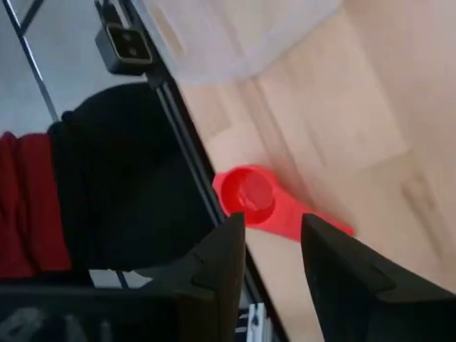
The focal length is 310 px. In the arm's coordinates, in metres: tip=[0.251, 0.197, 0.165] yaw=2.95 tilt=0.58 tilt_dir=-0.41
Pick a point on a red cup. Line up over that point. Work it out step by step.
Red cup: at (256, 196)
Where the gripper would land: (371, 151)
Offset right in the image ≈ -0.104 m
Offset up in the image ≈ -0.056 m
Image right, in the arm's axes = (cos(yaw), sin(yaw)) = (cos(2.95), sin(2.95)) = (-0.982, 0.190)
Image up, in the arm's axes = (-sin(yaw), cos(yaw)) = (-0.190, -0.982)
Move = offset right * image right + offset up * image up = -0.104 * (-0.982, 0.190) + (-0.056) * (-0.190, -0.982) = (0.113, 0.035) m
Target = tip + move = (0.251, 0.197) + (0.113, 0.035) = (0.364, 0.232) m
Distance to move = sqrt(0.113^2 + 0.035^2) = 0.118 m
Lined up already (within 0.02 m)? 0.118 >= 0.02, so no
